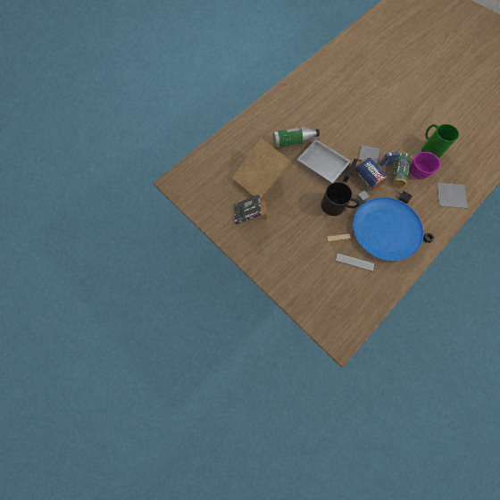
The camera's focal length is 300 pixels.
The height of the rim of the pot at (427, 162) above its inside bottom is 6 cm.
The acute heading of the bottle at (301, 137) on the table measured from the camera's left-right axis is 10 degrees.
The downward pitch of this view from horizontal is 70 degrees.
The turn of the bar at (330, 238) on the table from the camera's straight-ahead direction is 87 degrees.
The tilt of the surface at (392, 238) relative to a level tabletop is 0 degrees.
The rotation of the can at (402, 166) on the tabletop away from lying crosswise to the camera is 73 degrees.
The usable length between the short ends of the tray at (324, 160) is 16 cm.
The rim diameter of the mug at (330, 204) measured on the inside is 9 cm.
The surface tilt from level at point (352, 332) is 0 degrees.
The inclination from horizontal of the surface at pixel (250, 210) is 34 degrees.
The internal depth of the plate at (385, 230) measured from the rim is 2 cm.
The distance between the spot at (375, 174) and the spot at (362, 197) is 10 cm.
